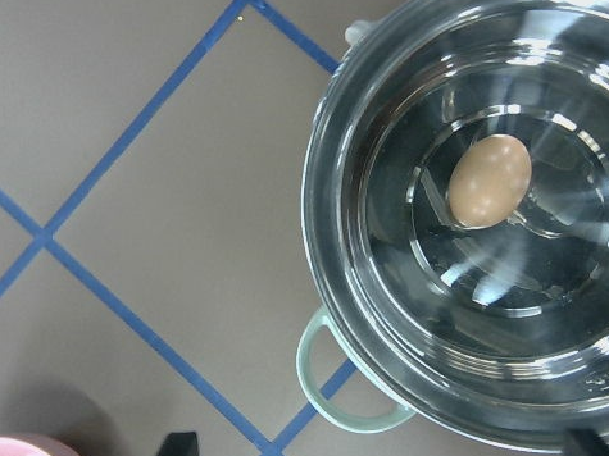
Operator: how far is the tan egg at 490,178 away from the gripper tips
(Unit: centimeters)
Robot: Approx. 21.8 centimeters
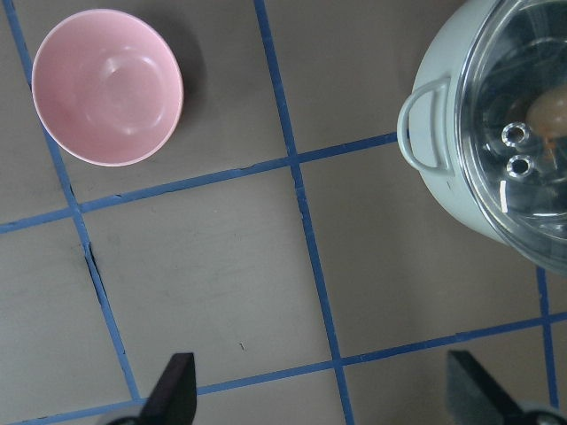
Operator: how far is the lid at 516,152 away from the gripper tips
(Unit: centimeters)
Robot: Approx. 31.9 centimeters
